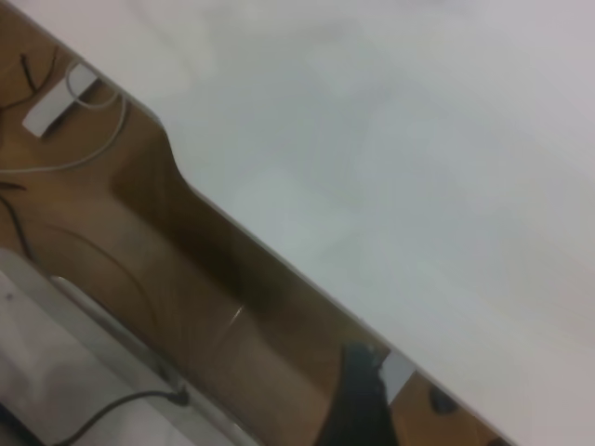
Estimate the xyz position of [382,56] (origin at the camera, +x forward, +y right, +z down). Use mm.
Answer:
(422, 67, -128)

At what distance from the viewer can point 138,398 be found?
68.7cm

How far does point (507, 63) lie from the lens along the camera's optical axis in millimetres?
419

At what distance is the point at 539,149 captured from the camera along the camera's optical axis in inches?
15.83

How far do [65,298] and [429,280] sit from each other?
535mm

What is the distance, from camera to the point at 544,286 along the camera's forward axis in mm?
378

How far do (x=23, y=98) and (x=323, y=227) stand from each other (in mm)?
1191

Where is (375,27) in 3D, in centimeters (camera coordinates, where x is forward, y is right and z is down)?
(42.8, 6.2, -15.1)

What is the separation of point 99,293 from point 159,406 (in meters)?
0.57

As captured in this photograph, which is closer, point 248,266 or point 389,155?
point 389,155

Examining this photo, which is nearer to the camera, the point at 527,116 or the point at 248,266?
the point at 527,116

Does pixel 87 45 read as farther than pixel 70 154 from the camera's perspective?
No

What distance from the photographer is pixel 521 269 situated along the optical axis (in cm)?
38.1

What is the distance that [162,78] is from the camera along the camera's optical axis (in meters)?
0.42

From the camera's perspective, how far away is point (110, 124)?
130.7cm

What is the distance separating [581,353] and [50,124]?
1.25 metres

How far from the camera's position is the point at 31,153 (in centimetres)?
129.8

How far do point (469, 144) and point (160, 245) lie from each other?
92.9cm

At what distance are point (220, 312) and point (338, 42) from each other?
2.776ft

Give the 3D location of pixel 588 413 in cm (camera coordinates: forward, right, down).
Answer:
(35.9, 18.7, 11.7)

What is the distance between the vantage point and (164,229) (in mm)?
1239
